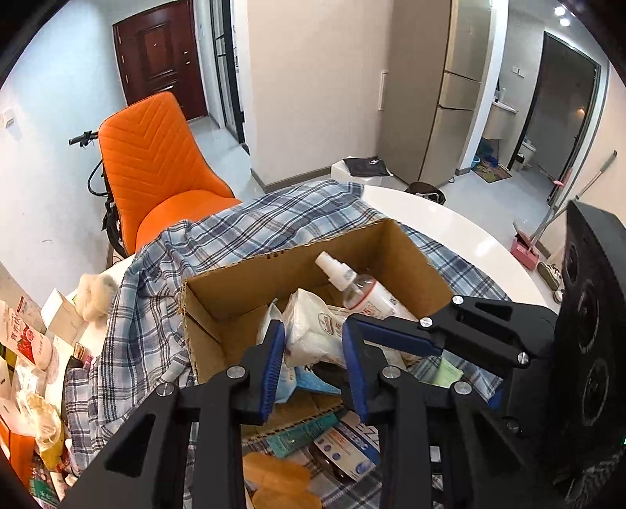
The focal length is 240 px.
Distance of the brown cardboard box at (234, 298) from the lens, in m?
0.224 meters or so.

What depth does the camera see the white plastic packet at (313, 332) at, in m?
Its depth is about 0.121 meters.

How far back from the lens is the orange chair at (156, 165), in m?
Estimated at 0.750 meters.

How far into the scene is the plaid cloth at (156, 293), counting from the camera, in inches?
It's 10.9 inches away.

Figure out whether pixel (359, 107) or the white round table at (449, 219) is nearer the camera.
the white round table at (449, 219)

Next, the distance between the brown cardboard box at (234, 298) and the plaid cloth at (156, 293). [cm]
Roughly 14.8 centimeters.

